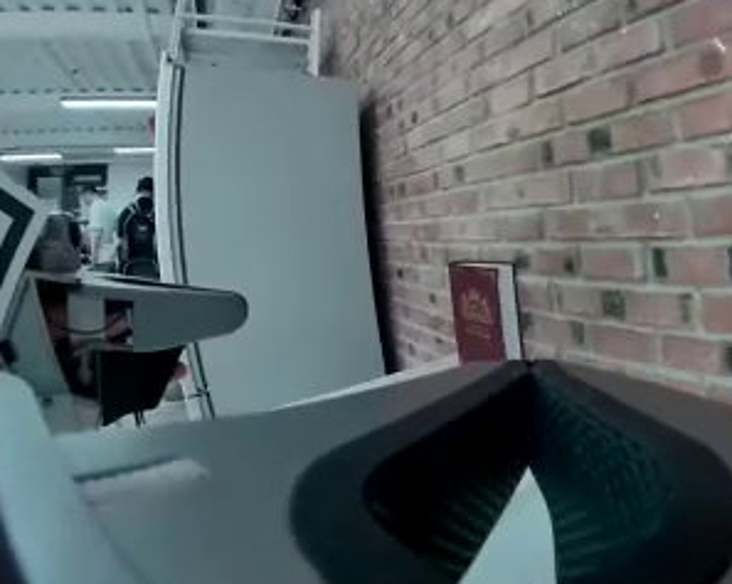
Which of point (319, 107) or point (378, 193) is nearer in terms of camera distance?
point (319, 107)

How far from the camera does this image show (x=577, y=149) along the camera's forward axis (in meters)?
0.425

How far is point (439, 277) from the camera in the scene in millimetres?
893

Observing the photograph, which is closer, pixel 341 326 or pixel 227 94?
pixel 227 94

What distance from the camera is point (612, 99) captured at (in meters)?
0.349

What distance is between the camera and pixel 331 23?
1.514 metres

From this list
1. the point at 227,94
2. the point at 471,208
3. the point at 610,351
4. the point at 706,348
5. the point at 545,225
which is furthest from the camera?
the point at 227,94

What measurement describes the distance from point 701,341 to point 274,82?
1111 millimetres

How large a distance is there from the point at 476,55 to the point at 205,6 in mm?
2596

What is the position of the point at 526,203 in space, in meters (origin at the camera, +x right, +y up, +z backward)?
(0.253, 0.138, -0.555)

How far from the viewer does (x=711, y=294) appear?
0.298 m

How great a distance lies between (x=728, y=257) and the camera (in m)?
0.267

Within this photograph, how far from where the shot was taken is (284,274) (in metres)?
1.059

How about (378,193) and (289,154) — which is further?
(378,193)

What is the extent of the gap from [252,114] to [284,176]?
0.597 ft

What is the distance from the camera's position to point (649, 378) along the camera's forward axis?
1.333ft

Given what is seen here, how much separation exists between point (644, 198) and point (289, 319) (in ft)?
3.014

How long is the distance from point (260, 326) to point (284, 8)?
213.4 cm

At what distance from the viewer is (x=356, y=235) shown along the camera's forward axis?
1.109 metres

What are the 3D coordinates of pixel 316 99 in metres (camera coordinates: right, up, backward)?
(-0.171, 0.523, -1.015)

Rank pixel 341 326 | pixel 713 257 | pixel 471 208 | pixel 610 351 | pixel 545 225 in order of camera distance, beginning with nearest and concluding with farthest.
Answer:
pixel 713 257
pixel 610 351
pixel 545 225
pixel 471 208
pixel 341 326

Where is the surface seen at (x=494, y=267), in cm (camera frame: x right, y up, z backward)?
(21.0, 3.6, -61.1)

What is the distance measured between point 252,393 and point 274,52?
4.596 feet
